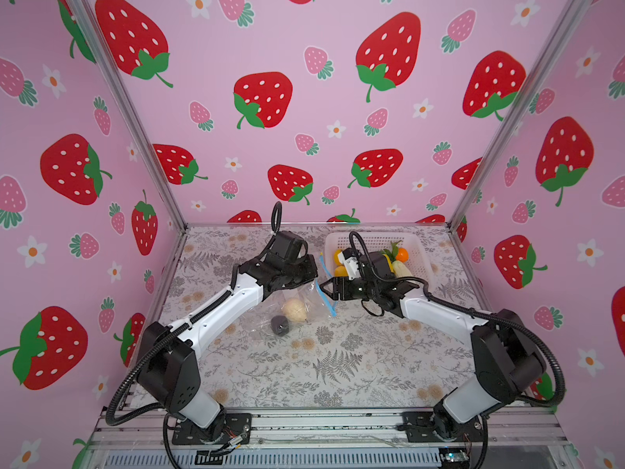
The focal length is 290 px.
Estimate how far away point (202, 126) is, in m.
0.94
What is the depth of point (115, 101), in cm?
84.0
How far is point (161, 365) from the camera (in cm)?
46.1
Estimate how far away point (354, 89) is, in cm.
86.0
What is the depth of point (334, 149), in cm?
102.1
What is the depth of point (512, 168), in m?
0.94
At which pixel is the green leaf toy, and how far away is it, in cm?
(395, 249), 106.7 cm
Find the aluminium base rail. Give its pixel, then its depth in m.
(517, 437), 0.744 m
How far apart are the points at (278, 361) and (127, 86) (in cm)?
93.8
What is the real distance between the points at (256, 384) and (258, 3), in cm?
101.8
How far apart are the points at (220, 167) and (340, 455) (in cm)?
98.7
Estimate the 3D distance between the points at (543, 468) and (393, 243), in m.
0.72
